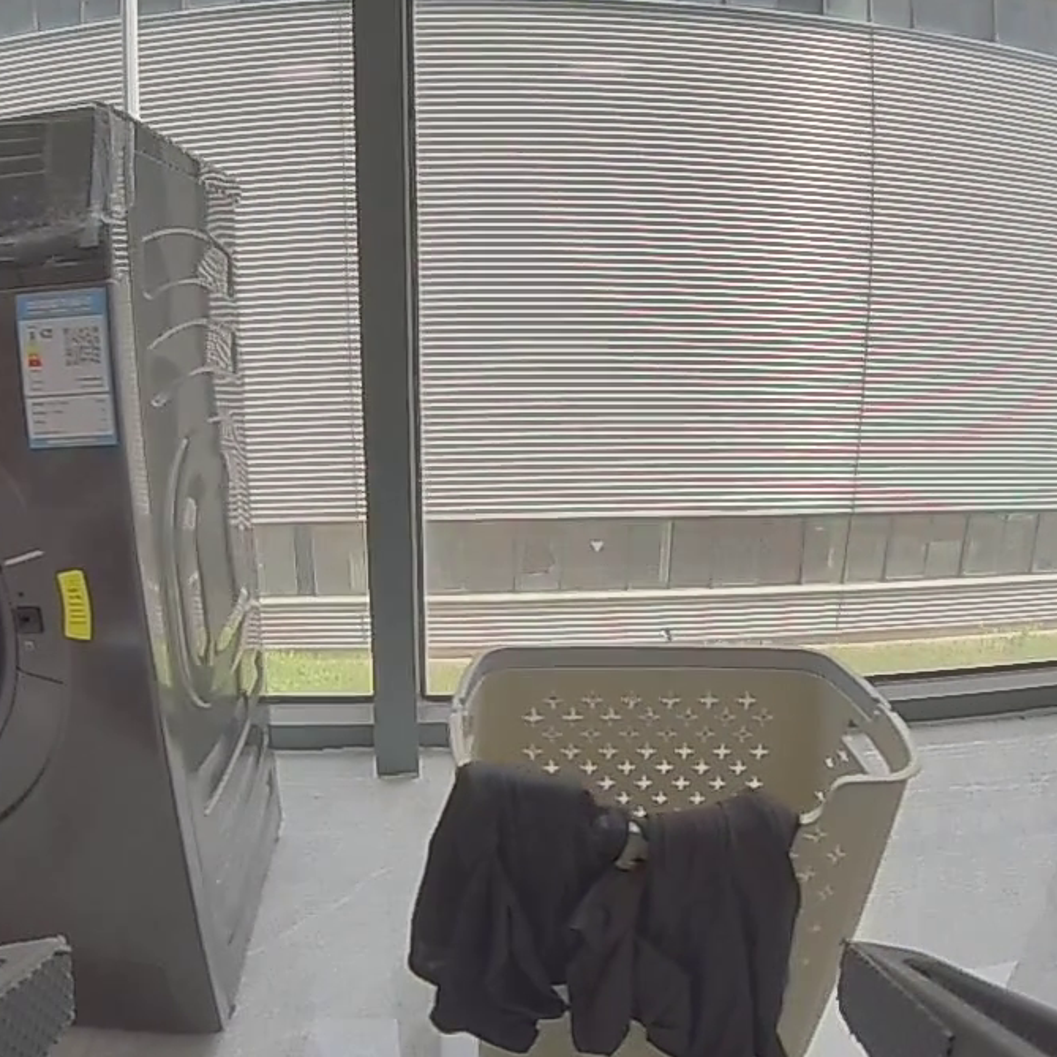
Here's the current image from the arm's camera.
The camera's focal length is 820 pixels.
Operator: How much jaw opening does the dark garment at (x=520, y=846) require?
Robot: 113 mm
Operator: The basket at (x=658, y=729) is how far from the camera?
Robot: 818 mm
